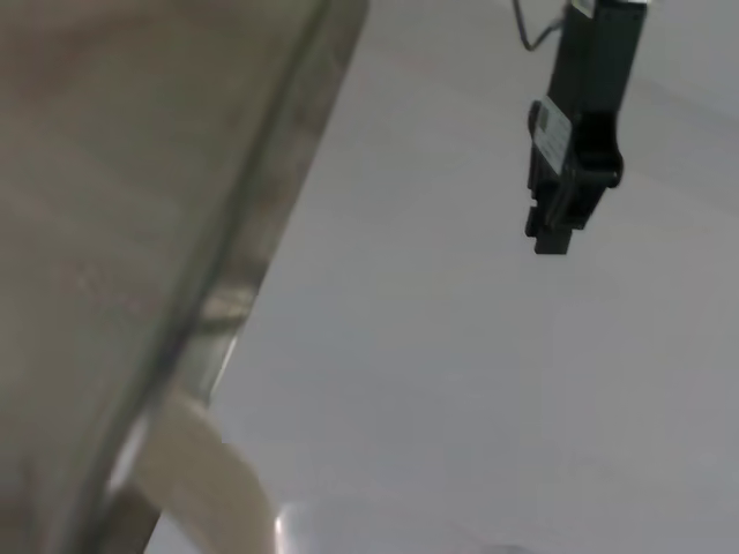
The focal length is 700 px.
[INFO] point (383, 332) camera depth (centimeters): 58.5
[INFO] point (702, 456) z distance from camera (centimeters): 62.4
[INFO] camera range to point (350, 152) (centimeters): 61.8
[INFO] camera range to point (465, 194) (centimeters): 63.5
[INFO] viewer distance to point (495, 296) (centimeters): 61.7
